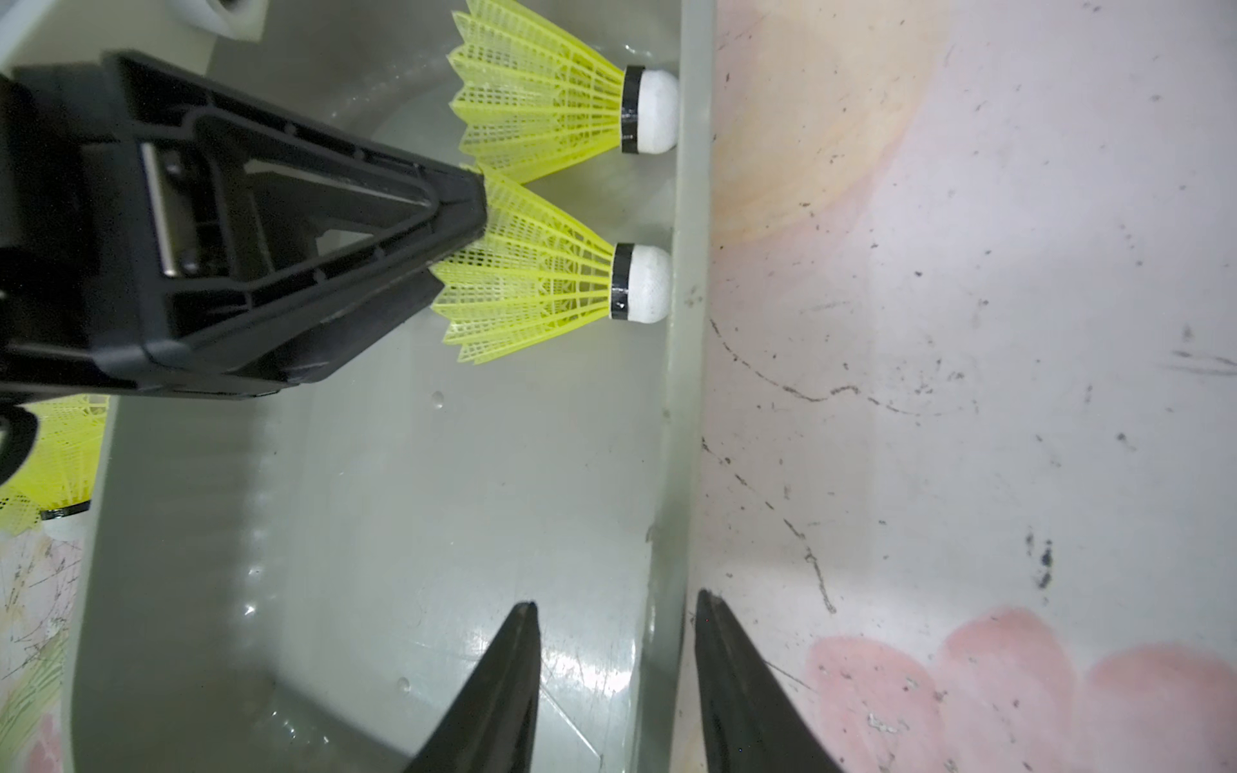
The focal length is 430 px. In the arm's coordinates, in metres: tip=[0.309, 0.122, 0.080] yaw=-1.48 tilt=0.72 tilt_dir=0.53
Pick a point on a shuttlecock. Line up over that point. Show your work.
Shuttlecock: at (547, 105)
Going straight down, the gripper lands at: (678, 562)
Offset right in the image ≈ -0.033 m
Offset up in the image ≈ 0.146 m
Image right, in the arm's axes = (cos(yaw), sin(yaw)) = (cos(-1.48), sin(-1.48)) = (0.091, -0.996)
Image up, in the arm's axes = (-sin(yaw), cos(yaw)) = (0.996, 0.091)
Move = offset right × image right + offset up × image up = -0.033 × (0.091, -0.996) + 0.146 × (0.996, 0.091) = (0.142, 0.046) m
Goal = tip + move = (0.309, 0.122) + (0.142, 0.046) = (0.451, 0.168) m
Distance to move = √(0.142² + 0.046²) = 0.149 m
Lined up before the move (within 0.02 m)? 0.149 ≥ 0.02, so no
